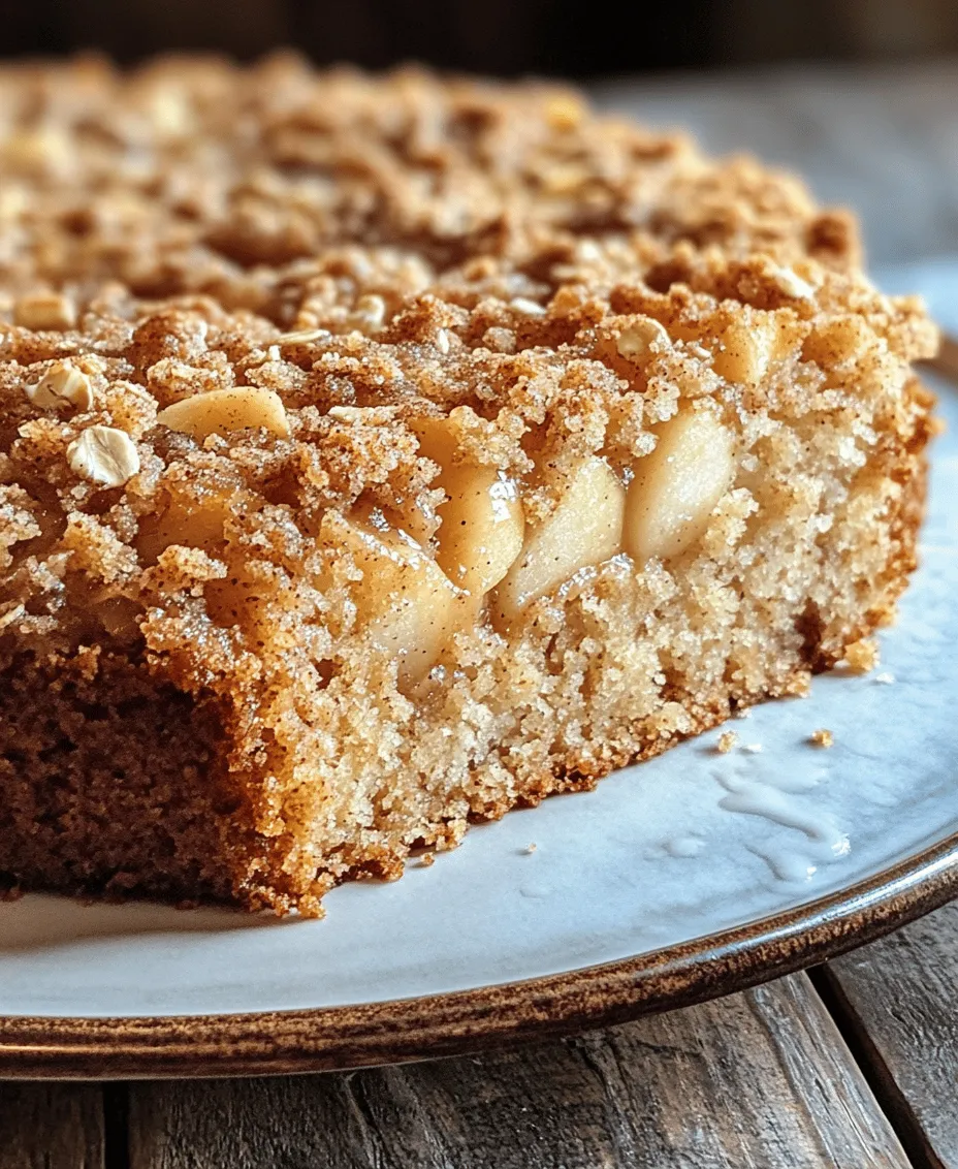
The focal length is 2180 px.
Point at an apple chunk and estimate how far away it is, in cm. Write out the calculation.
Pixel: (472, 512)
Opposite edges: (442, 418), (493, 585)
Size in the image = √((493 − 442)² + (585 − 418)²) = 175 px
True size ≈ 2.2 cm
Distance from the camera = focal length × true size / size in the image = 2180 × 2.2 / 175 = 27.4 cm
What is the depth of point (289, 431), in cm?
27.7
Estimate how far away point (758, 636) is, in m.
0.31
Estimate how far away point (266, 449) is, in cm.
27.4
